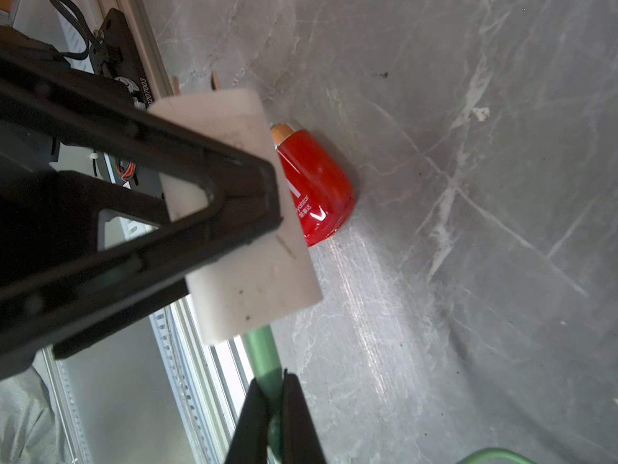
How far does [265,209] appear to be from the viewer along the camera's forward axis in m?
0.062

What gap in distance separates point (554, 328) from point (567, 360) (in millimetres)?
15

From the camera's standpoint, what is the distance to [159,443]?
0.344m

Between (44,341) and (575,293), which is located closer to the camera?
(44,341)

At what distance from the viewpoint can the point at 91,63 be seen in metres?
0.281

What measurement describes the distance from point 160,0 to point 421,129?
0.837ft

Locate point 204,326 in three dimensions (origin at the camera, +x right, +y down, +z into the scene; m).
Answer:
(-0.023, 0.019, 0.060)

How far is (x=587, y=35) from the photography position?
131 millimetres

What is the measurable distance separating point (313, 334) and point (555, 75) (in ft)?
0.615

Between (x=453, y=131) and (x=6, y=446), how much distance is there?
1.026 metres

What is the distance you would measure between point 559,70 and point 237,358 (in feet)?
0.901

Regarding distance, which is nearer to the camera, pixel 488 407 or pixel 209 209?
pixel 209 209

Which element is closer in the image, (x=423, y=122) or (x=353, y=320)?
(x=423, y=122)

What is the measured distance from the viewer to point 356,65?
173mm

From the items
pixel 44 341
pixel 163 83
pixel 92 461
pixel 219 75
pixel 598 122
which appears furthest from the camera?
pixel 92 461

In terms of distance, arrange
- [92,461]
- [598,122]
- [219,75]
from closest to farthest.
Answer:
[598,122] → [219,75] → [92,461]

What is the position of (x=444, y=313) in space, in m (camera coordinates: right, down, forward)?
(0.075, 0.043, 0.171)

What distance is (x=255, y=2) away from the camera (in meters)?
0.197

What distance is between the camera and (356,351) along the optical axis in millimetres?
199

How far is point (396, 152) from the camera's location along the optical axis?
0.170 meters

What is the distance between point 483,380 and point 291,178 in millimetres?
148

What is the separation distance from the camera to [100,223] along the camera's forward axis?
0.104 m

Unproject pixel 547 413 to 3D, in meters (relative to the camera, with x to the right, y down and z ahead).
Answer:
(0.117, 0.084, 0.157)
